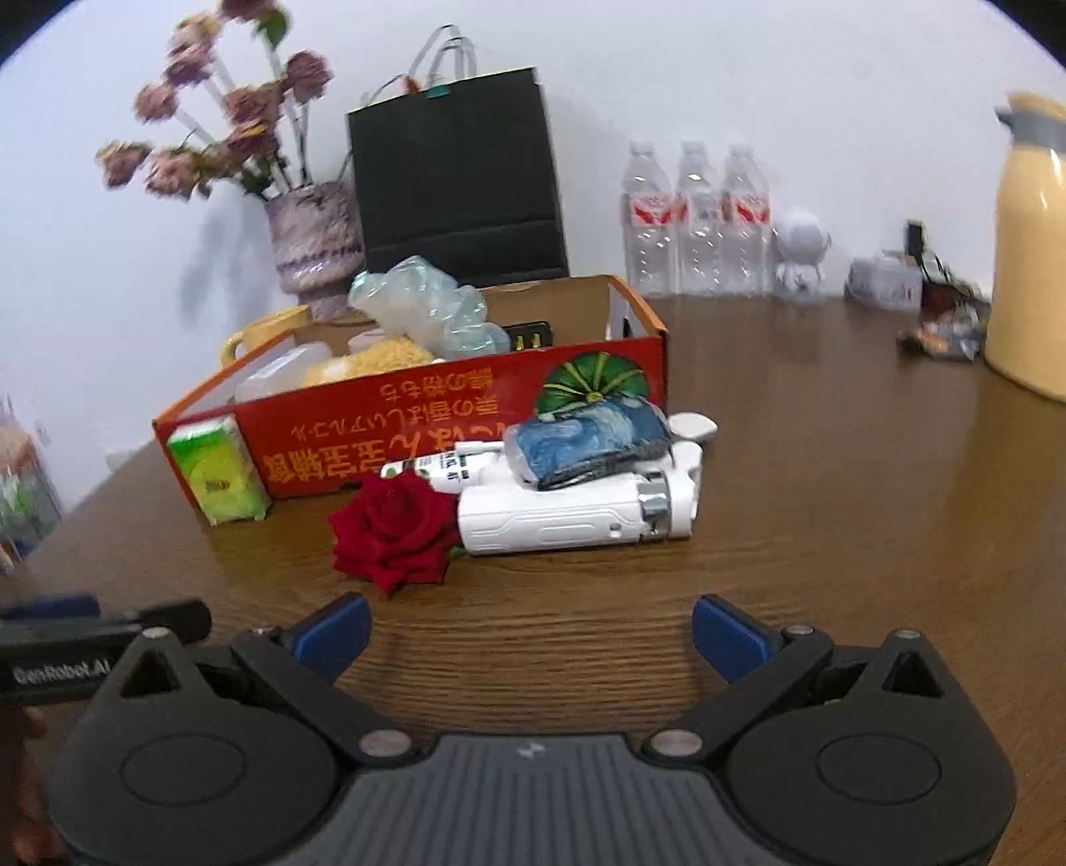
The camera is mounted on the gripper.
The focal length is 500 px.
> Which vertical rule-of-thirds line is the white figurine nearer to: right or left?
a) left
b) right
b)
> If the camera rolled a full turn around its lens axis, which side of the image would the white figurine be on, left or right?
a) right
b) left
a)
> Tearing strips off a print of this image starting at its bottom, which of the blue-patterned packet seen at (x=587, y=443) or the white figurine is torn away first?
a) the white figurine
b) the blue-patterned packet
b)
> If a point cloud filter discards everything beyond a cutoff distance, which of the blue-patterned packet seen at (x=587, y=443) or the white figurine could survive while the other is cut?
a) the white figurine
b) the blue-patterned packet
b)
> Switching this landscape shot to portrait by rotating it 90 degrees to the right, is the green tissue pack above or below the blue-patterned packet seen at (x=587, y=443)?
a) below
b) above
b)
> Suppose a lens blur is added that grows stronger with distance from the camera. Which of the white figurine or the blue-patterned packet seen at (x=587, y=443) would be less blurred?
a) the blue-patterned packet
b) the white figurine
a)
